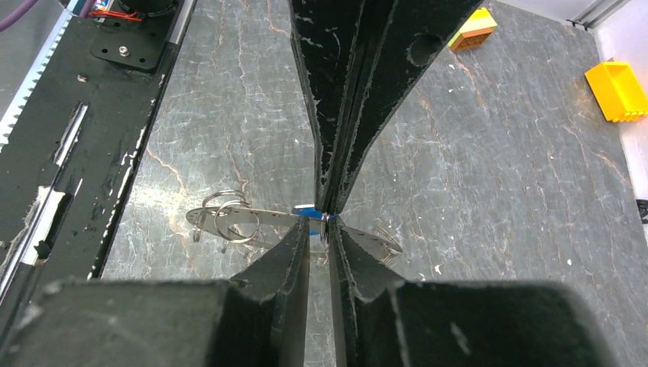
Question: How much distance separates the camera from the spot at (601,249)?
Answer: Roughly 18 inches.

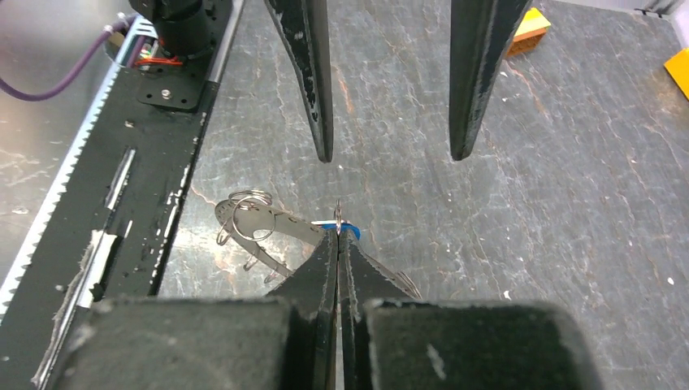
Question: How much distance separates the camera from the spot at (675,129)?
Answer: Roughly 20 inches.

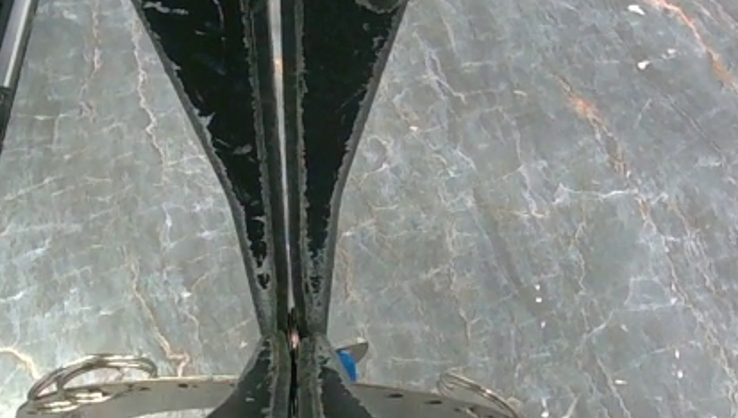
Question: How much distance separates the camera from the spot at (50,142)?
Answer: Roughly 16 inches.

